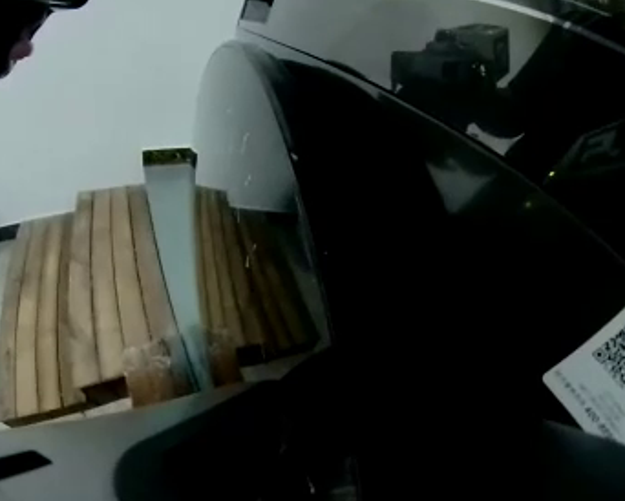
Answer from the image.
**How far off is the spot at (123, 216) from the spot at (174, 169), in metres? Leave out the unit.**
0.402

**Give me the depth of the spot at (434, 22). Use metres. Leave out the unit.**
0.070

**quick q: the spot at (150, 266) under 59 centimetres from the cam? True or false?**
false

